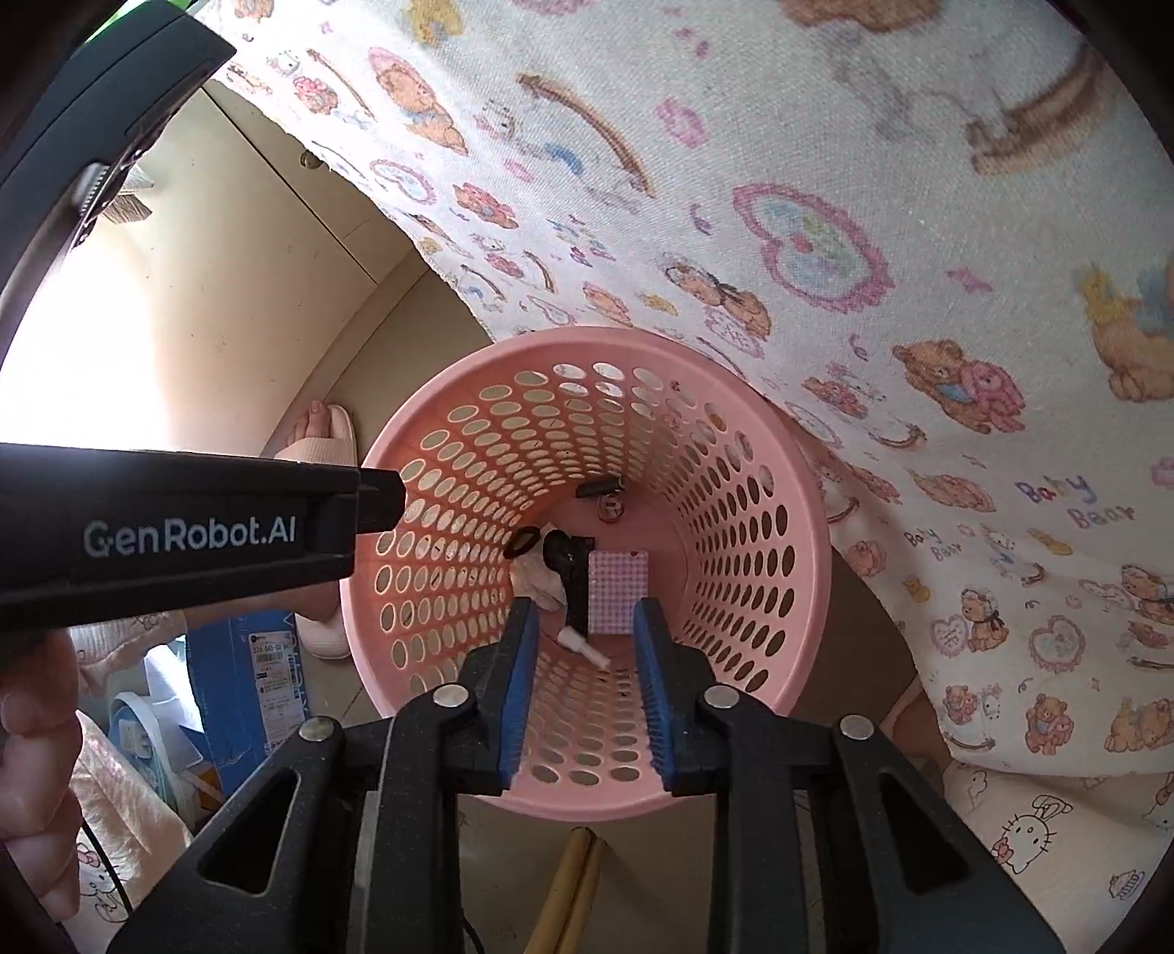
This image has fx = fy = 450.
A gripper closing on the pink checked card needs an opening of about 2 inches.
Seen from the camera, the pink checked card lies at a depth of 15 inches.
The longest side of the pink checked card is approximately 3 inches.
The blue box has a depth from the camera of 14 inches.
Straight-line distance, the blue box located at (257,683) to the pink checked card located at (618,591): 15 inches.
